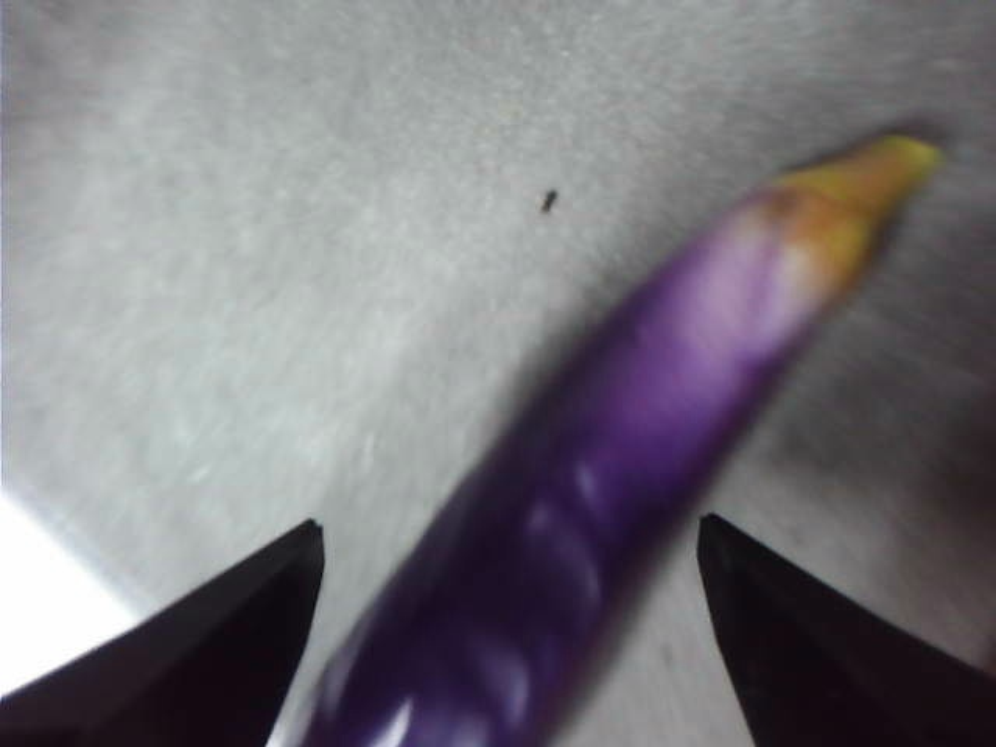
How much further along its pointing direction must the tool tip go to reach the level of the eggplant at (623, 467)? approximately 13 millimetres
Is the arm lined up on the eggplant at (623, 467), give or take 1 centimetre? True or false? false
